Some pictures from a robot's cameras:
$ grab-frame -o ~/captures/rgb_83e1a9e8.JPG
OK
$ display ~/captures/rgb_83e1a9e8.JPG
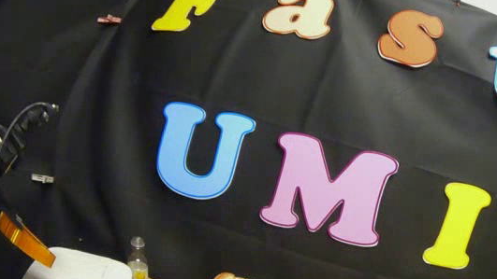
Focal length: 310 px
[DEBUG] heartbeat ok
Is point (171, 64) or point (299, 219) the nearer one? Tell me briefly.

Point (299, 219), I think.

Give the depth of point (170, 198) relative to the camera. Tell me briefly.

Roughly 987mm from the viewpoint.

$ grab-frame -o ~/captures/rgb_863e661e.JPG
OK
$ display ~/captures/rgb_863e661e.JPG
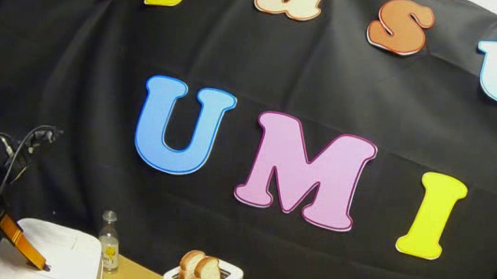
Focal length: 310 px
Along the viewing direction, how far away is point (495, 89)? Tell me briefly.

Around 773mm.

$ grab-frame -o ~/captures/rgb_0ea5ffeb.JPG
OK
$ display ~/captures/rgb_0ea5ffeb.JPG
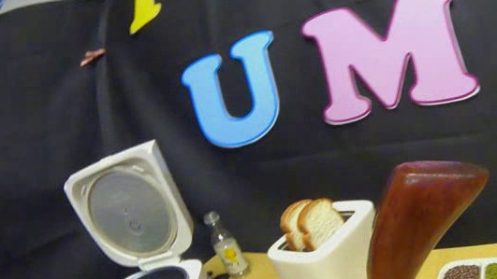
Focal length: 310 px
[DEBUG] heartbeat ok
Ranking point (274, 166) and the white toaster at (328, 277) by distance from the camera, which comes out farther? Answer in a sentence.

Point (274, 166) is the farther one.

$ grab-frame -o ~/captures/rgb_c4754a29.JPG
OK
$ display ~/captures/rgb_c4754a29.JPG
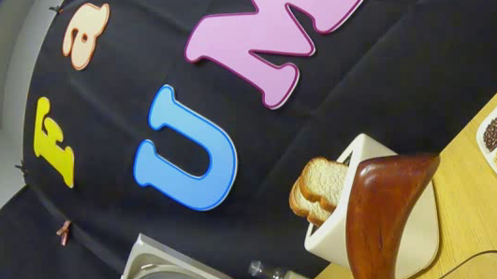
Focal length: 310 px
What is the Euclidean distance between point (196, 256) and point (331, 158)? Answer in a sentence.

I'd say 512mm.

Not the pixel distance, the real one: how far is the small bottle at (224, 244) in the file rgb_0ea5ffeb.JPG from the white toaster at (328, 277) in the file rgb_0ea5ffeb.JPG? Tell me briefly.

375mm

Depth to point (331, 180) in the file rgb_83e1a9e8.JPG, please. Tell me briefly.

About 849mm.

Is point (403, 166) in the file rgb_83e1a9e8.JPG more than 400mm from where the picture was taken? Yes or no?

yes

